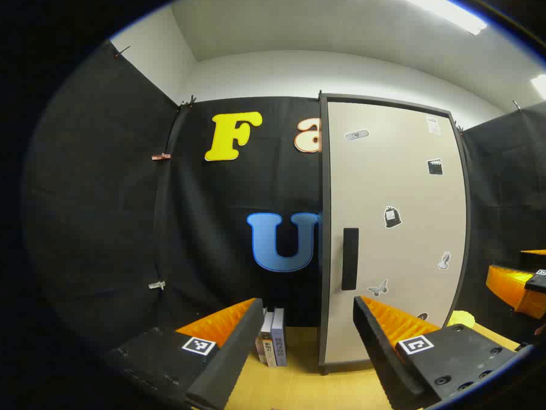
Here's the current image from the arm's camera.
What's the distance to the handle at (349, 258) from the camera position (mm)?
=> around 356 millimeters
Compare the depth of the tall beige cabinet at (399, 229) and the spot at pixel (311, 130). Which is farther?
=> the spot at pixel (311, 130)
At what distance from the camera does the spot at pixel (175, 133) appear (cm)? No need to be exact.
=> around 94 centimeters
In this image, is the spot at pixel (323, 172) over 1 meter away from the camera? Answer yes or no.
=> no
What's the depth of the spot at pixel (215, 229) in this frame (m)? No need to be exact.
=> around 0.89 meters
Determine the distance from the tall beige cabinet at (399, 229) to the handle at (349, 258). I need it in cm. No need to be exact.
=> around 13 centimeters
